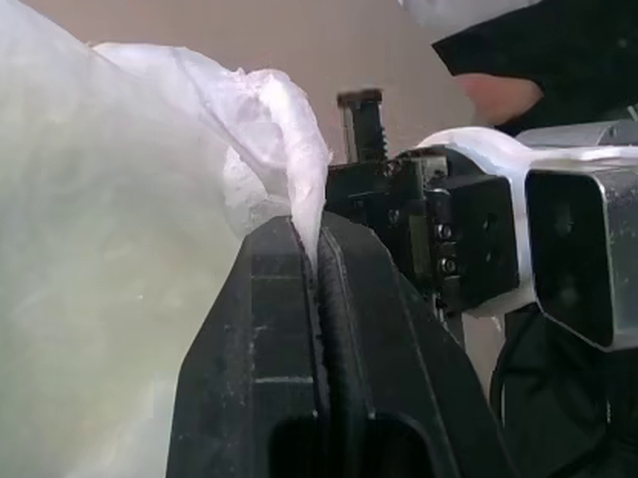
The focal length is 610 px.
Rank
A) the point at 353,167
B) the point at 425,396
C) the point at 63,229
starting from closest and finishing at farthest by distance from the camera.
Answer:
the point at 425,396, the point at 63,229, the point at 353,167

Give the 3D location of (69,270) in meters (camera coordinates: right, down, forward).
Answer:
(-0.042, 0.005, 0.098)

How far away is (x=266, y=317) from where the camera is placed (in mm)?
68

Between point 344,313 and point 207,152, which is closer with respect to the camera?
point 344,313

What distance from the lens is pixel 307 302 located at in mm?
72

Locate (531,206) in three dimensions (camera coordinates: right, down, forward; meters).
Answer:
(0.056, -0.009, 0.168)

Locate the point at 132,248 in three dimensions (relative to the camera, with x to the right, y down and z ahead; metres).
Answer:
(-0.033, 0.002, 0.105)

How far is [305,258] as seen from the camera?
81 millimetres

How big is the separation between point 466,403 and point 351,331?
14mm

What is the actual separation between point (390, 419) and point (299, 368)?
10mm

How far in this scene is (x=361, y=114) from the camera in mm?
169

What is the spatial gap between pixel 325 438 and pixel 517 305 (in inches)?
5.15

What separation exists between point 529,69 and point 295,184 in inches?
36.91

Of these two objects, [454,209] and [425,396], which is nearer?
[425,396]

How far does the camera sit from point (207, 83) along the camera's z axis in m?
0.11

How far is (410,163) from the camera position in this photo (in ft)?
0.53

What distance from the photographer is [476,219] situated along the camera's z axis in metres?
0.17

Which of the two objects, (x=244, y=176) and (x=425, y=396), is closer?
(x=425, y=396)

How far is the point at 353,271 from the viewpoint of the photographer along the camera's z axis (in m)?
0.07

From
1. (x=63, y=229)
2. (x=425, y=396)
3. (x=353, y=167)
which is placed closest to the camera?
(x=425, y=396)

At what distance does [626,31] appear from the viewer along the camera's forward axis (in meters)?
0.93
